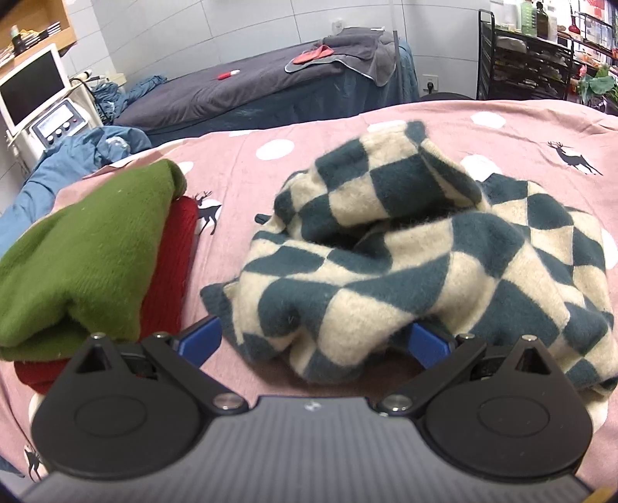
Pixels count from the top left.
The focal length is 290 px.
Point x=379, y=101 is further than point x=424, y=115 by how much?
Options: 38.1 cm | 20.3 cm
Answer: 38.1 cm
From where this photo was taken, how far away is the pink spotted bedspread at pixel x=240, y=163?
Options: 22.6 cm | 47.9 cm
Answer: 47.9 cm
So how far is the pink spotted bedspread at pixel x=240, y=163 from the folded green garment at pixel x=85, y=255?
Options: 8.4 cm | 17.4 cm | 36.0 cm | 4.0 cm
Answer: 36.0 cm
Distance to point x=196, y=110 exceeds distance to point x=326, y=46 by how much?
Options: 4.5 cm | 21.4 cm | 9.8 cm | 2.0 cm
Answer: 21.4 cm
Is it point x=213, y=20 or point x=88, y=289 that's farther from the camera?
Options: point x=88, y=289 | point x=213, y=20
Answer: point x=213, y=20
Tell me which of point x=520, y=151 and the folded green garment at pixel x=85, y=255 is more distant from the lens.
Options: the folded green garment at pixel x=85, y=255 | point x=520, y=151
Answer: point x=520, y=151
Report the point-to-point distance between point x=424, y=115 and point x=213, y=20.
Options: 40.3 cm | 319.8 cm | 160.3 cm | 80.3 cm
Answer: 160.3 cm
